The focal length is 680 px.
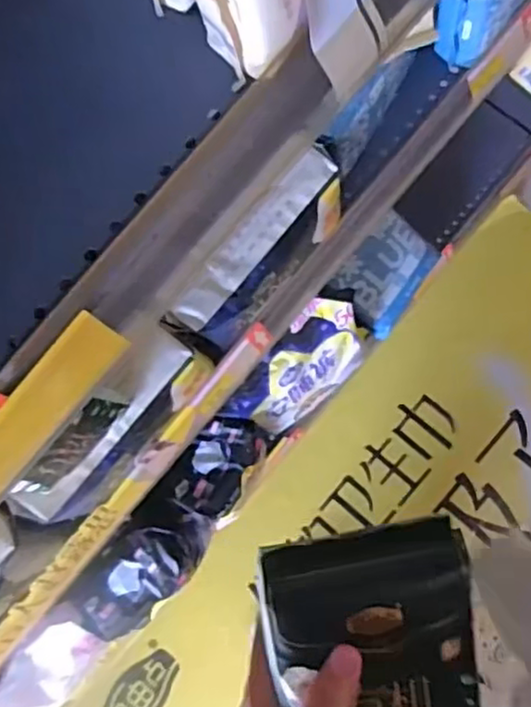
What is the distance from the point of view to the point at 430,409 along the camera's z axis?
109.1cm

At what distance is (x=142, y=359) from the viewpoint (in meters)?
0.506

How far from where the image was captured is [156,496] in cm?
79.2

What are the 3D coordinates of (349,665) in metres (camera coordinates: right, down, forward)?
(0.036, 0.133, 0.285)

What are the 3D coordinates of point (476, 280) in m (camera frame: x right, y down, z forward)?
(0.339, -0.116, 1.075)

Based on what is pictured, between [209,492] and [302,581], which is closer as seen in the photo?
[302,581]

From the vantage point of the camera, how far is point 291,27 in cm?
29.1

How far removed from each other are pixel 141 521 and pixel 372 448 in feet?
1.460

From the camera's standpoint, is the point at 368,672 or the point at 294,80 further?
the point at 294,80

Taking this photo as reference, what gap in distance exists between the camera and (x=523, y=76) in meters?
0.965

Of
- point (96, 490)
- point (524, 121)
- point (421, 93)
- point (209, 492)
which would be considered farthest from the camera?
point (524, 121)

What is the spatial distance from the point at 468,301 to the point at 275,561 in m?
0.864

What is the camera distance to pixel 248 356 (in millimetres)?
613

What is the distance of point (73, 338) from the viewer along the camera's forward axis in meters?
0.308

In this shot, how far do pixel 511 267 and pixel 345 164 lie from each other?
1.919 feet

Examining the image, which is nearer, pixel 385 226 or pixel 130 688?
pixel 385 226

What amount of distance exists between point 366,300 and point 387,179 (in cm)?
28.4

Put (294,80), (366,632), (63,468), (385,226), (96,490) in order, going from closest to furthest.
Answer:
(366,632) → (294,80) → (63,468) → (96,490) → (385,226)

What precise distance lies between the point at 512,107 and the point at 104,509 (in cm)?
80.1

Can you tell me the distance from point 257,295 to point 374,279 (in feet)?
1.259

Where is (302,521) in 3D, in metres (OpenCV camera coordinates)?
(0.061, 0.274, 1.095)

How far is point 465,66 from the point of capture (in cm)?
59.5

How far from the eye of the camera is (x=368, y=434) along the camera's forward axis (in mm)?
1095
